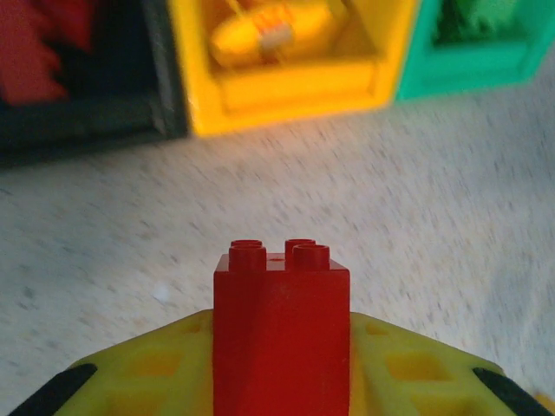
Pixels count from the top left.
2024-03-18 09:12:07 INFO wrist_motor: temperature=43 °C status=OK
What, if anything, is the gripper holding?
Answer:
The gripper is holding a red toy brick with round studs on top.
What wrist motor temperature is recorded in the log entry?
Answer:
The recorded wrist motor temperature is 43 °C.
Which one is closer to the lens, the red brick at (282, 334) or the spot at (414, 132), in this image?
Answer:
The red brick at (282, 334)
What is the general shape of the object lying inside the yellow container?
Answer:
The object has an elongated, rounded shape.
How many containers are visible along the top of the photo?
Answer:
Three containers
